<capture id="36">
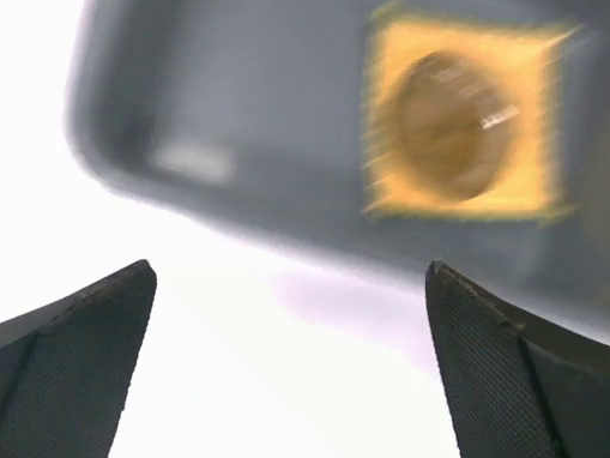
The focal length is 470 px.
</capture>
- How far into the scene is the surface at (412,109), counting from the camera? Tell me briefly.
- Approximately 0.487 metres.
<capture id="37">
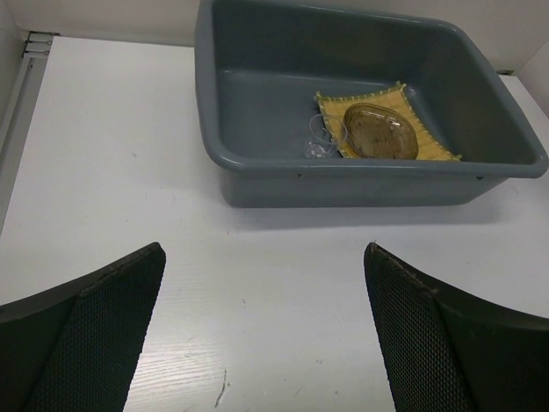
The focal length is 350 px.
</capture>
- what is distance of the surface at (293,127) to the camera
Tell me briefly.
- Depth: 0.627 metres.
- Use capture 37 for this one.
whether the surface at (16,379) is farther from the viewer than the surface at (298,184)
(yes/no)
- No.
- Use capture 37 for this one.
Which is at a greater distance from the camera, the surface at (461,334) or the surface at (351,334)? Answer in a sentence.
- The surface at (351,334) is more distant.
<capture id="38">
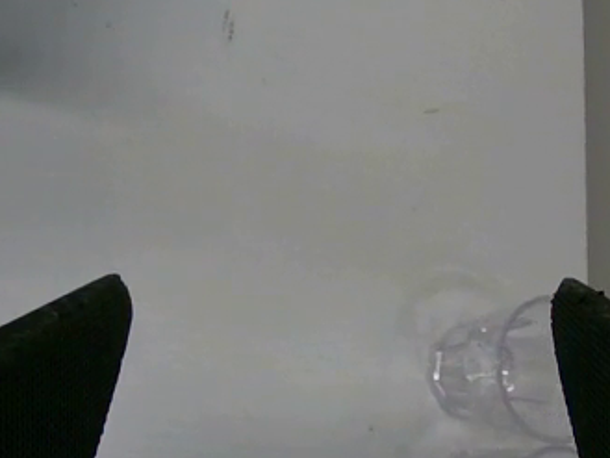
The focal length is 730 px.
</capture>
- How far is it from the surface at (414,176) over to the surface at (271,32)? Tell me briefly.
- Looks like 0.105 metres.
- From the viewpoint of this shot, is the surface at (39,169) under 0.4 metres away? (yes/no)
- Yes.
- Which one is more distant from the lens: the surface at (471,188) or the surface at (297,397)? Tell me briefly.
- the surface at (471,188)
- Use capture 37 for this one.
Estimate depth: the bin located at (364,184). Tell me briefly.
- Maybe 0.486 metres.
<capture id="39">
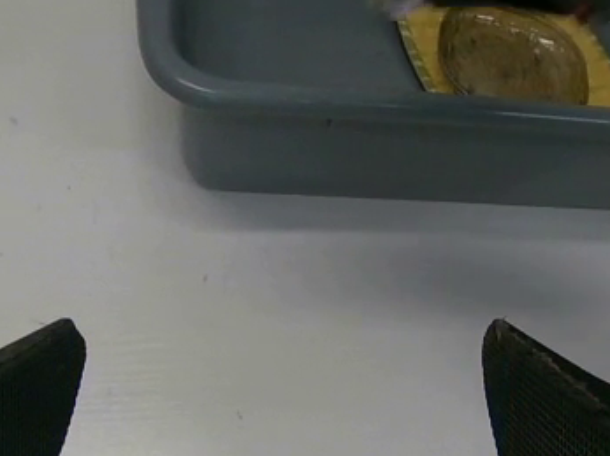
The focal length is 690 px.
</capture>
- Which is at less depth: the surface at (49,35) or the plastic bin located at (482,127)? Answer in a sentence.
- The plastic bin located at (482,127) is the nearer one.
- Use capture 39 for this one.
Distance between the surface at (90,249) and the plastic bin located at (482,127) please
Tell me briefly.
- approx 0.277 metres
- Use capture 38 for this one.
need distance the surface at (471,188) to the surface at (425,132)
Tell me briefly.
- Around 0.040 metres.
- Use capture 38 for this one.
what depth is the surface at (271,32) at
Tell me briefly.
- 0.365 metres.
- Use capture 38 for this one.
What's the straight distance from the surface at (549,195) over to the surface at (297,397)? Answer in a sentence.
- They're about 0.193 metres apart.
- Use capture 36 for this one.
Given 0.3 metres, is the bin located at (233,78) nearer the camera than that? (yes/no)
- No.
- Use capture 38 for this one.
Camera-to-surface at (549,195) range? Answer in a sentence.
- It's about 0.417 metres away.
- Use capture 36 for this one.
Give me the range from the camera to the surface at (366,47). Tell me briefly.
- Close to 0.490 metres.
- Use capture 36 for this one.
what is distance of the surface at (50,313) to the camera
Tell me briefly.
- Looks like 0.099 metres.
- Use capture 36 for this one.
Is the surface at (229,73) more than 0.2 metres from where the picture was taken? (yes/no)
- Yes.
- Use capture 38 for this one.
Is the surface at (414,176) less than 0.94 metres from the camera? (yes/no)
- Yes.
